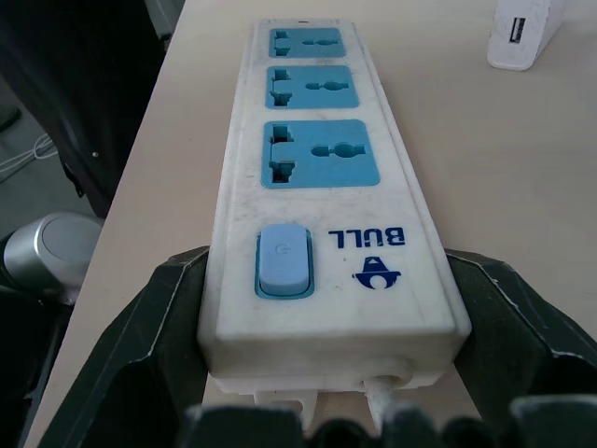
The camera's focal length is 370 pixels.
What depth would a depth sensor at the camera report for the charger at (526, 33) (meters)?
Estimated at 0.184 metres.
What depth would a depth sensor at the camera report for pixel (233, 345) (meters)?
Estimated at 0.071 metres.
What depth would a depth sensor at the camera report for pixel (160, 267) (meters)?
Estimated at 0.074 metres.
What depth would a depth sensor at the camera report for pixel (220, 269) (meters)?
Estimated at 0.081 metres.
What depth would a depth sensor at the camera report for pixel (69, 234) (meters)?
Estimated at 0.340 metres.
